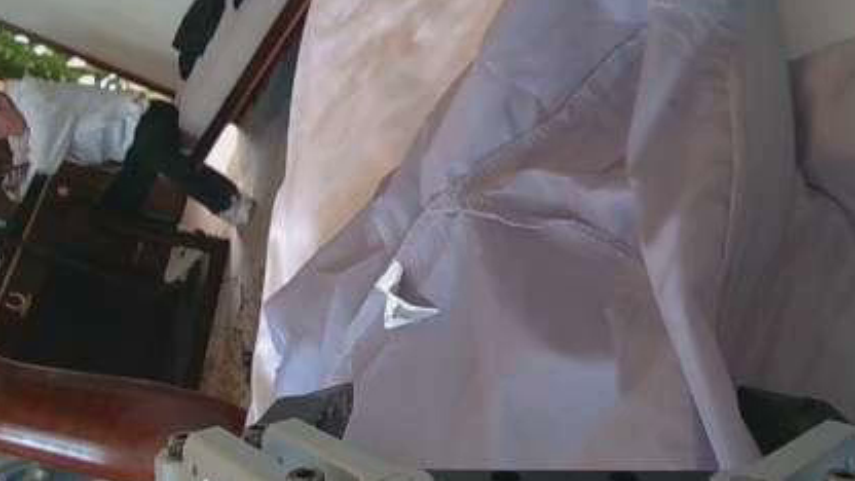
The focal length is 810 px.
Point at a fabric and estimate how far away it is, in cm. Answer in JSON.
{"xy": [157, 157], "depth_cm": 342.3}
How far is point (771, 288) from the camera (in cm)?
25.1
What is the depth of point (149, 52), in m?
4.160
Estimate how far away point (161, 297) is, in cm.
355.7
